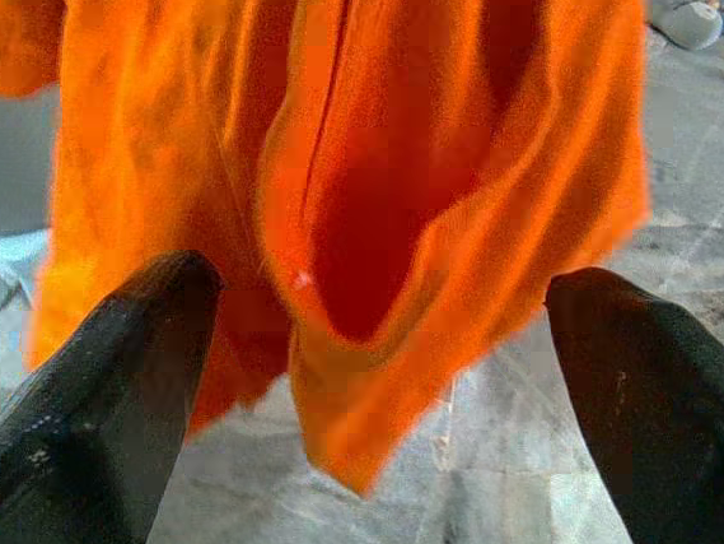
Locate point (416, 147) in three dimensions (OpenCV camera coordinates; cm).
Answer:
(0.9, -2.2, 9.2)

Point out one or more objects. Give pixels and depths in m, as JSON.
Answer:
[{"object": "orange fabric", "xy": [359, 156], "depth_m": 0.089}]

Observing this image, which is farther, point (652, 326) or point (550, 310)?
point (550, 310)

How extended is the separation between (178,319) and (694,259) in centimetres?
132.8

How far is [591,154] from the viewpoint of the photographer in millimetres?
98

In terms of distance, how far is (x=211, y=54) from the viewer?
0.302 ft

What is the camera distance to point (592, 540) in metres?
0.82

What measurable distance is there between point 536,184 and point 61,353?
0.263 feet

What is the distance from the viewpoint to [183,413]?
8.7 cm

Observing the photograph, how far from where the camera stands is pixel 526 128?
3.66 inches

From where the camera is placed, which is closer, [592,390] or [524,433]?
[592,390]

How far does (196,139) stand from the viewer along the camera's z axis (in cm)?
9.7

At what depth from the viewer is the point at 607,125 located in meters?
0.10

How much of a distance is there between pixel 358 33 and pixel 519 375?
0.95 m

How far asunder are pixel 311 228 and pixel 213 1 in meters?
0.04

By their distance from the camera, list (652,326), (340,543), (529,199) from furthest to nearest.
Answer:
(340,543)
(529,199)
(652,326)

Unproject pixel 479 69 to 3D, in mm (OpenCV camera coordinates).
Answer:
(20, -35, 91)

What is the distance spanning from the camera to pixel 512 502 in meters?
0.84
